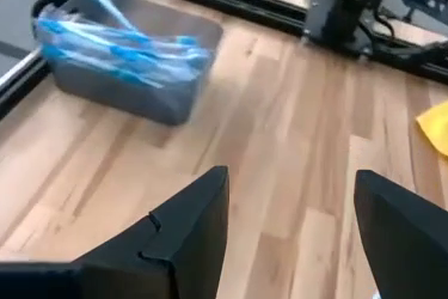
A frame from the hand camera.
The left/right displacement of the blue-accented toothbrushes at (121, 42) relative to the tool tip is 18.0 centimetres to the left.
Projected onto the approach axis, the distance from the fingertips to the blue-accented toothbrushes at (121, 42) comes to 37.6 centimetres.
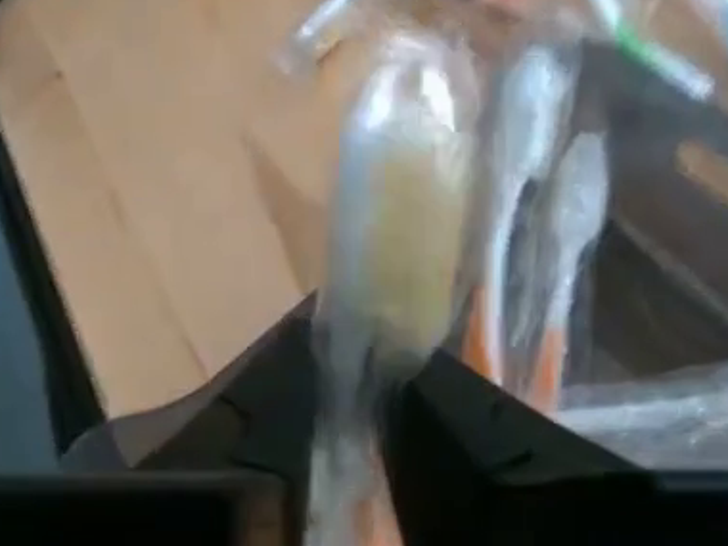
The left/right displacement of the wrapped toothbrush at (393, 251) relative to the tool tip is 0.4 centimetres to the right.
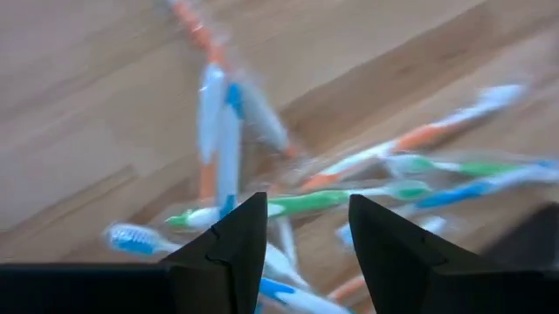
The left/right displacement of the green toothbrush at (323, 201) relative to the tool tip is 1.9 centimetres to the right.
